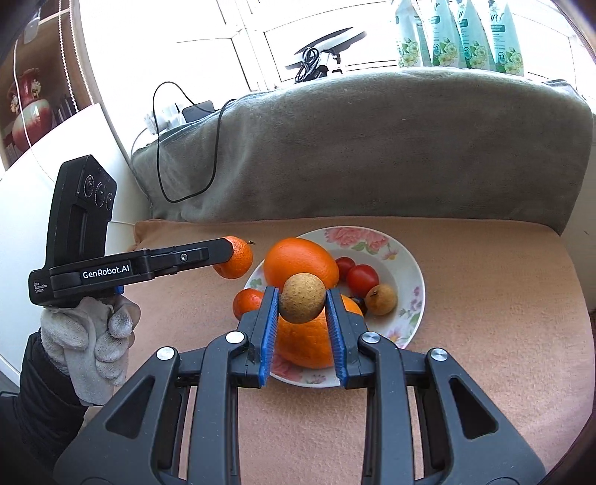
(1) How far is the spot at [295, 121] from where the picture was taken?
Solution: 22.6 centimeters or so.
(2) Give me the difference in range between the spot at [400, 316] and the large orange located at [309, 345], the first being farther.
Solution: About 3.5 centimeters further away.
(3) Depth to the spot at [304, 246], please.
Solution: Roughly 21.1 centimeters from the viewpoint.
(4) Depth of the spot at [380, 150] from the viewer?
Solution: Somewhere near 21.8 centimeters.
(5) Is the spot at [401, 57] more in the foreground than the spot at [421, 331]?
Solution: nope
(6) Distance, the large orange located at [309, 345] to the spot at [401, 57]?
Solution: About 42.2 centimeters, straight-line.
